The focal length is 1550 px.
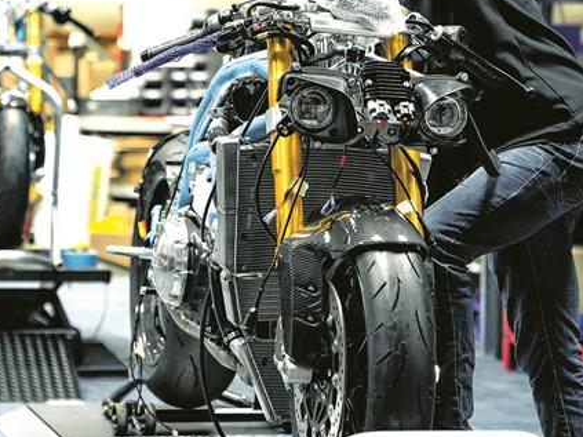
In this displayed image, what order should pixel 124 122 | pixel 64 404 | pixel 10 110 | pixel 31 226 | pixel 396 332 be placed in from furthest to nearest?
1. pixel 124 122
2. pixel 31 226
3. pixel 10 110
4. pixel 64 404
5. pixel 396 332

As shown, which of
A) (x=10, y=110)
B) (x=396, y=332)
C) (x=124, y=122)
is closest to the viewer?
(x=396, y=332)

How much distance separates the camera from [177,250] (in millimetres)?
3161

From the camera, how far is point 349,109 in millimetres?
2555

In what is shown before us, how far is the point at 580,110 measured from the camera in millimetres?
2990

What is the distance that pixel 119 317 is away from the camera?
25.7 feet

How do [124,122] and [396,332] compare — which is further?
[124,122]

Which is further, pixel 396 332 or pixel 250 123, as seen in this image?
pixel 250 123

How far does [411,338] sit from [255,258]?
51cm

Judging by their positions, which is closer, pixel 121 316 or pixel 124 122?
pixel 121 316

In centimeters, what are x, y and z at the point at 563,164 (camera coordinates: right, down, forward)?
(52, -10, 297)

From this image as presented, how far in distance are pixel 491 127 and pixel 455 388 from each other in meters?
0.52

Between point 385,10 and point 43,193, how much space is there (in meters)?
3.86

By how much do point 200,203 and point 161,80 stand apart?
8640mm

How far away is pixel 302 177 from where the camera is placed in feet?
8.77

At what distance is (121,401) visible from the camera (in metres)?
3.73

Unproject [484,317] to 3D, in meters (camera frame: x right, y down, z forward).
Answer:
(0.83, 0.43, 6.71)

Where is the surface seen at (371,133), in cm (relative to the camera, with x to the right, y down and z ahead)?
(13, -14, 257)

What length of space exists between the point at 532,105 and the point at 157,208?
1.15 meters

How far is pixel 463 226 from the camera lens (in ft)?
9.46

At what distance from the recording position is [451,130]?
8.40 ft

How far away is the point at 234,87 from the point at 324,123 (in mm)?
622

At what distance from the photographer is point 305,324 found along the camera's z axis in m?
2.57
